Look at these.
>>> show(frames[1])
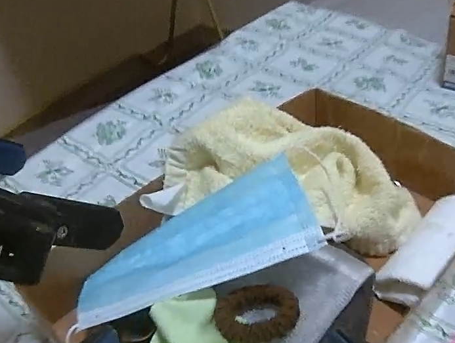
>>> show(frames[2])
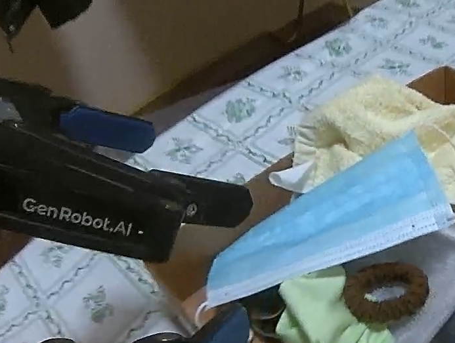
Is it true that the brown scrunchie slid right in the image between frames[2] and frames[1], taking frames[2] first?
No
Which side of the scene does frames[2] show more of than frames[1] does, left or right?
Left
